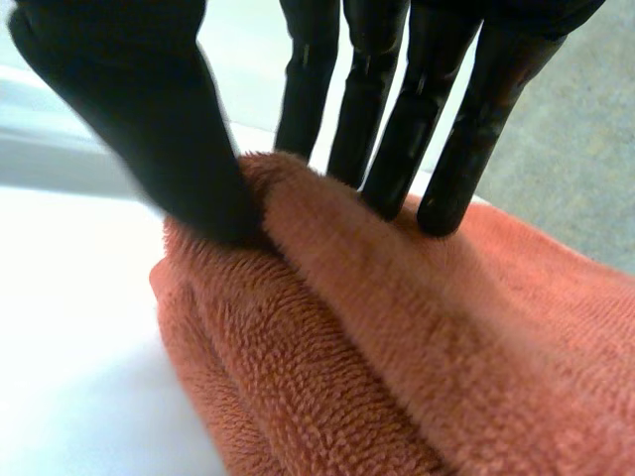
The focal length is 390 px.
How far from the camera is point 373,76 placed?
0.456 ft

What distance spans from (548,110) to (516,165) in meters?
0.097

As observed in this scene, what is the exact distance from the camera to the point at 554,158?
619mm

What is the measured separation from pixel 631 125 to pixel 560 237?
178mm

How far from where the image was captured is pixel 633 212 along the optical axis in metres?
0.524

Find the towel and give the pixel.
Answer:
(397, 368)

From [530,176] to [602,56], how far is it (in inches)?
7.65

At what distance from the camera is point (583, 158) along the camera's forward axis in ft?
1.910

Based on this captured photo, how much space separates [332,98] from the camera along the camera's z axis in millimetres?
621

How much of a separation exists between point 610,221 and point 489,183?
20.7 centimetres

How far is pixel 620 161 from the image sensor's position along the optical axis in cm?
54.3

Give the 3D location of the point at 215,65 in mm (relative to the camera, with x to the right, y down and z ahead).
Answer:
(-132, -227, 522)

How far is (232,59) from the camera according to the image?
526 millimetres

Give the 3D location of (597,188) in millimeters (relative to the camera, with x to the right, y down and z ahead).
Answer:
(413, -67, 563)

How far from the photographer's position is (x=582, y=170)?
0.582 m
